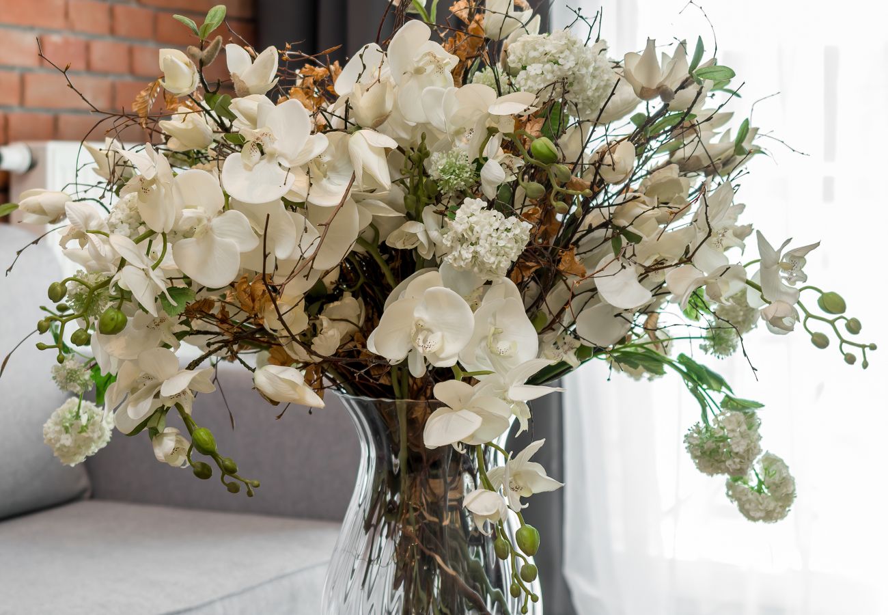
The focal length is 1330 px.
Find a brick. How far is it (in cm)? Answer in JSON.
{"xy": [65, 94], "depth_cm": 296.4}
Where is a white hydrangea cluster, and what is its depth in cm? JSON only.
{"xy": [563, 70], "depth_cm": 115.6}
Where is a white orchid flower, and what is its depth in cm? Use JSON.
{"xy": [209, 231], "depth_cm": 110.2}
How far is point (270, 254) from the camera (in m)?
1.140
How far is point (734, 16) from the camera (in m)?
2.491
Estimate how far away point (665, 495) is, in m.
2.633
